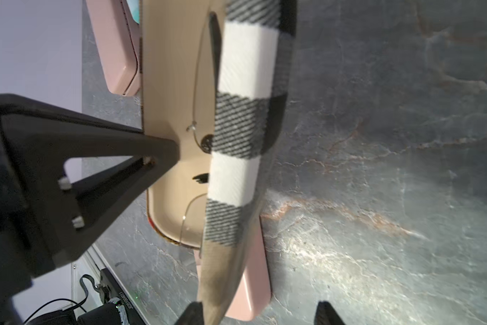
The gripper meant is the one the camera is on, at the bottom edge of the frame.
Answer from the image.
**left or right for the pink case at (115, 28)**
left

**By how much should the gripper move forward to bring its tips level with the pink case at (115, 28) in inches? Round it.**
10

**Going by the picture from the wrist, should the gripper shift up or shift down to point at the plaid case at (260, 7)?**
up

**Does pointing the jaws straight at the pink case at (115, 28) require an upward or a downward shift in the gripper camera image?**
up

